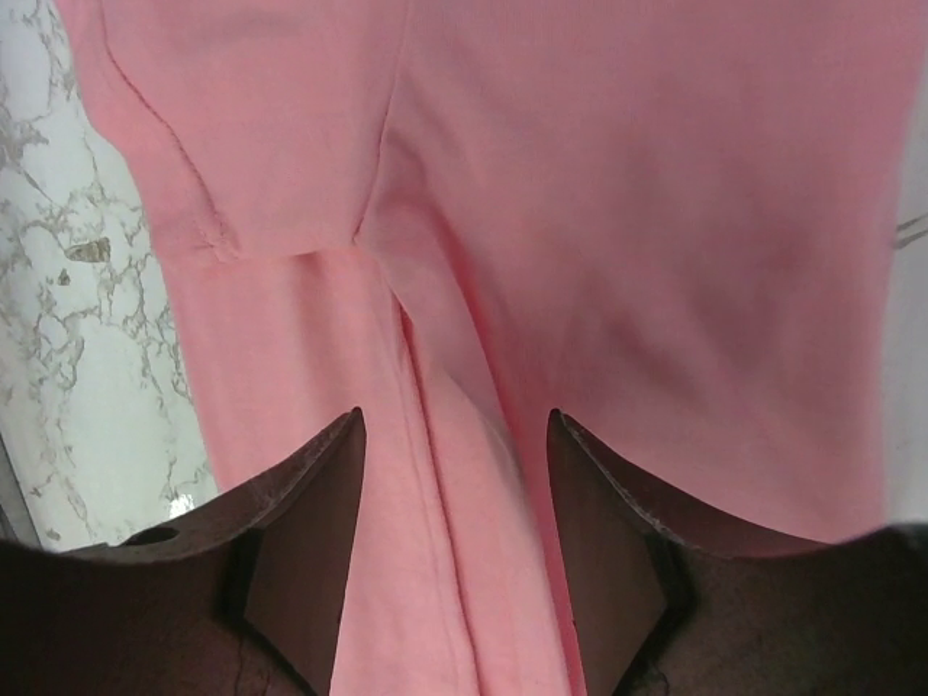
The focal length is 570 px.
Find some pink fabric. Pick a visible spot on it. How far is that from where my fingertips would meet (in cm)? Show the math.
Where the fingertips would meet: at (454, 428), depth ≈ 14.9 cm
Pink fabric: at (466, 218), depth ≈ 14.9 cm
Ahead = object depth - fingertip depth = 14.9 - 14.9 = 0.0 cm
Right of the fingertips ≈ 0.3 cm
Down from the fingertips ≈ -5.5 cm
Distance = sqrt(ahead^2 + right^2 + down^2) = sqrt(0.0^2 + 0.3^2 + (-5.5)^2) = 5.5 cm
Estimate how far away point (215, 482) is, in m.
0.226
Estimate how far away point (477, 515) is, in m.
0.183
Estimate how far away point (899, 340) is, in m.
0.125
